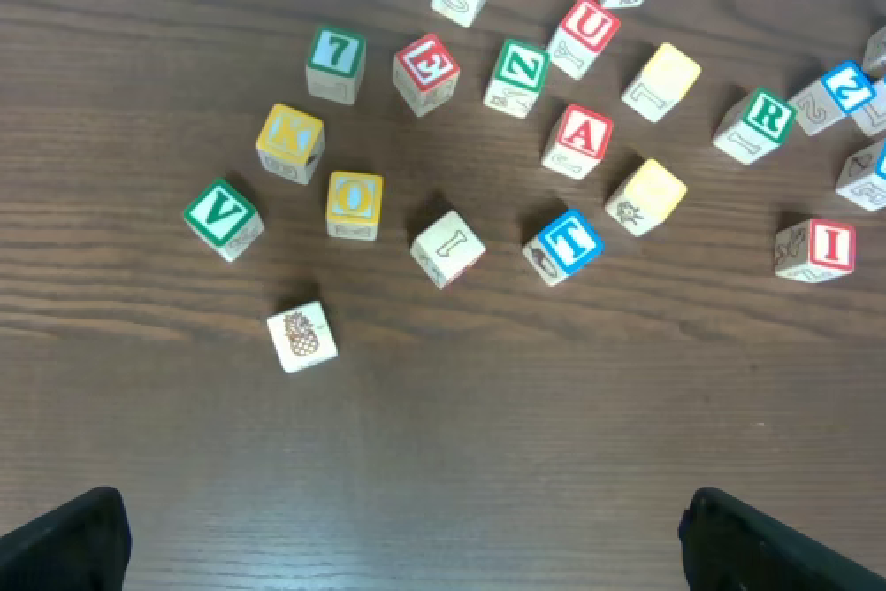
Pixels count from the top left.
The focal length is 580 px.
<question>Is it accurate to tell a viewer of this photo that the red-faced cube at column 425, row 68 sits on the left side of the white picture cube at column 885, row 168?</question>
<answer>yes</answer>
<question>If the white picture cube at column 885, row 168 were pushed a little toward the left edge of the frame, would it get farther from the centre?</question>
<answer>no</answer>
